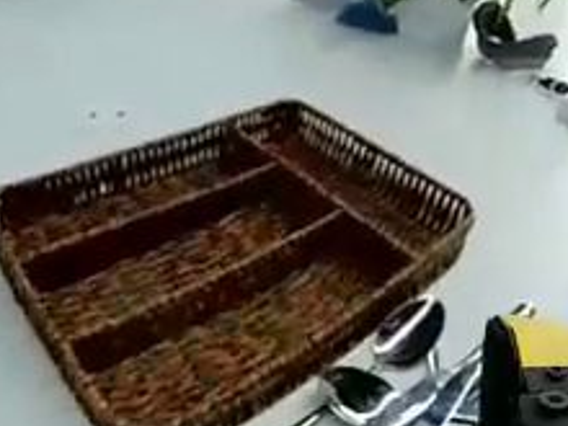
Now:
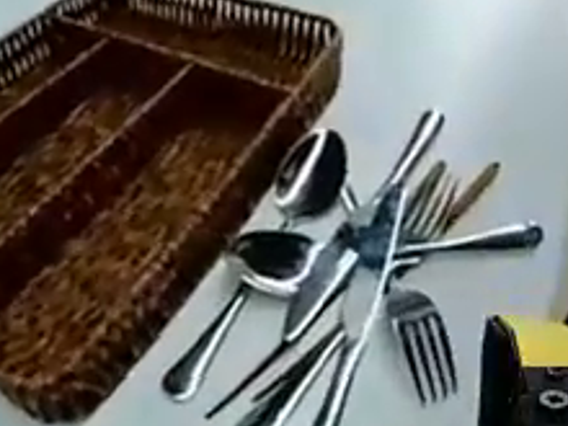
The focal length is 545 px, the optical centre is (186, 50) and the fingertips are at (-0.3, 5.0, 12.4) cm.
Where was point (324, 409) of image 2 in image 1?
out of view
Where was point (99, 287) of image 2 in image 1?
[205, 371]
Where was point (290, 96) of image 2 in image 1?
[415, 263]
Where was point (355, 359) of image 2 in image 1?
out of view
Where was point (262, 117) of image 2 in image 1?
[386, 274]
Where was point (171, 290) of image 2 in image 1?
[267, 393]
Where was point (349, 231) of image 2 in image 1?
[424, 388]
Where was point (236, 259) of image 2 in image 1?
[326, 384]
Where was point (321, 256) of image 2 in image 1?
[393, 403]
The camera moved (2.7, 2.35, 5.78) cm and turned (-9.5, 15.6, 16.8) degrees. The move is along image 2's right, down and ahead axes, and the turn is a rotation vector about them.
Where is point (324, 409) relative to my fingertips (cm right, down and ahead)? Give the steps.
In image 1: out of view, so can't triangulate
Estimated depth ≈ 21.9 cm
Right of the camera ≈ 6.7 cm
Down from the camera ≈ 17.6 cm
From the fingertips = (right, down, depth) - fingertips = (6.7, 17.6, 21.9) - (-0.3, 5.0, 12.4) = (7.0, 12.6, 9.5) cm
Would the fingertips close on that exact spot? no
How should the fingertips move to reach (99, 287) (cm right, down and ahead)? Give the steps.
In image 1: (205, 371)
Lens distortion: too large to triangulate
Estimated depth ≈ 29.0 cm
Right of the camera ≈ -5.0 cm
Down from the camera ≈ 13.7 cm
From the fingertips = (right, down, depth) - fingertips = (-5.0, 13.7, 29.0) - (-0.3, 5.0, 12.4) = (-4.7, 8.7, 16.6) cm
Would the fingertips close on that exact spot? no
